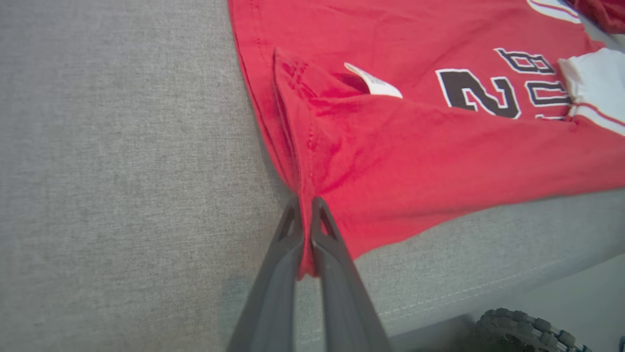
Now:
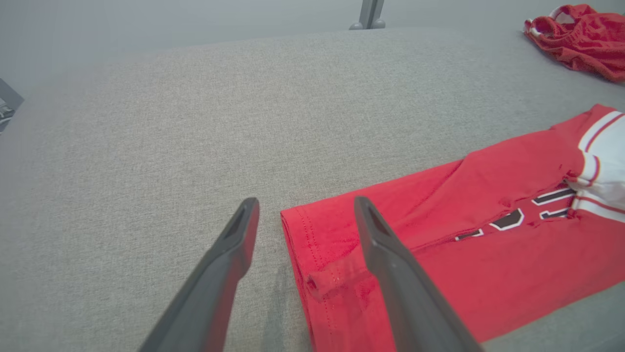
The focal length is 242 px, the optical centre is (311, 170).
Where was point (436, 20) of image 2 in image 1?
out of view
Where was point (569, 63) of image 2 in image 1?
out of view
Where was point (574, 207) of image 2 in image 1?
[571, 113]
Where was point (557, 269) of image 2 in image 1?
[553, 164]
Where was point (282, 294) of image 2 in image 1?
[223, 139]
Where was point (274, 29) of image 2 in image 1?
out of view
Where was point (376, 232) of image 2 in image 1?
on the gripper
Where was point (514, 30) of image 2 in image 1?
out of view
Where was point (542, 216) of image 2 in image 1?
[539, 116]
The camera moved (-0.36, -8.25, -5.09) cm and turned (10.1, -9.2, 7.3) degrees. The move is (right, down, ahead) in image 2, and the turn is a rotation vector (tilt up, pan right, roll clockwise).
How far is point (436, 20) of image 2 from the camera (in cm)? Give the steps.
Match in image 1: out of view, so can't triangulate
Depth by eye ≈ 71.7 cm
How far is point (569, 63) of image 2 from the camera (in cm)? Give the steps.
Match in image 1: out of view, so can't triangulate
Depth by eye ≈ 35.8 cm
